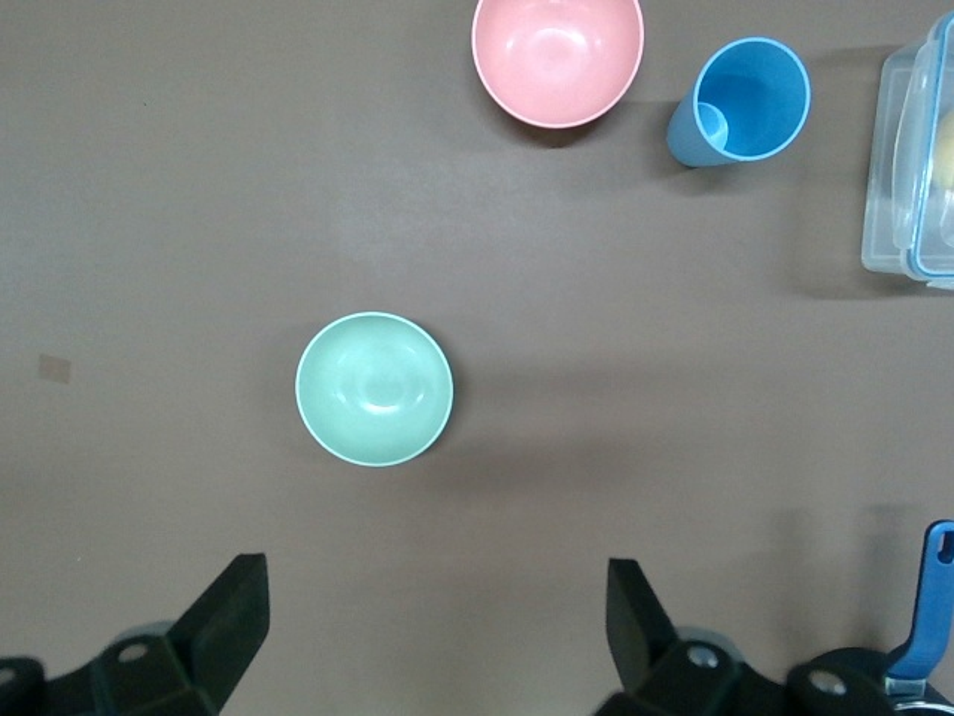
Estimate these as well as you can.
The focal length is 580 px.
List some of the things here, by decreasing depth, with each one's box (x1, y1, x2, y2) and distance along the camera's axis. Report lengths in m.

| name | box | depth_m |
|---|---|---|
| mint green bowl | [295, 312, 453, 467] | 0.537 |
| pink bowl | [471, 0, 644, 128] | 0.487 |
| blue cup | [668, 37, 811, 167] | 0.451 |
| clear plastic container | [862, 12, 954, 289] | 0.448 |

